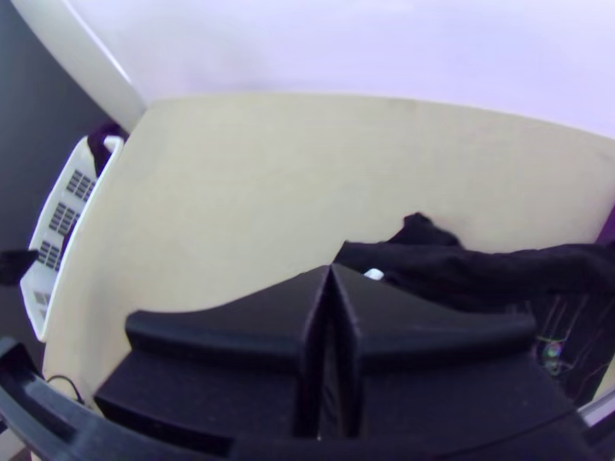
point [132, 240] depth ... 0.433 meters.
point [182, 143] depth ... 0.480 meters.
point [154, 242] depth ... 0.412 meters.
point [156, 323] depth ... 0.042 meters.
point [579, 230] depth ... 0.218 meters.
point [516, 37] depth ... 0.271 meters.
